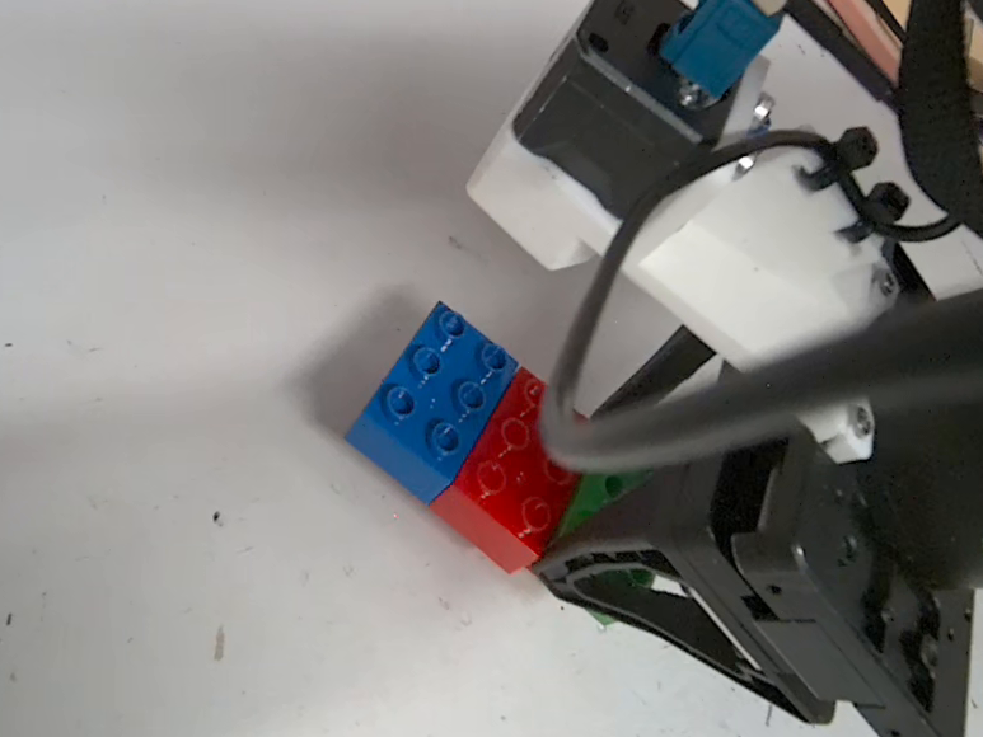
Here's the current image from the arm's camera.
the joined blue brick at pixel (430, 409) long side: 0.051 m
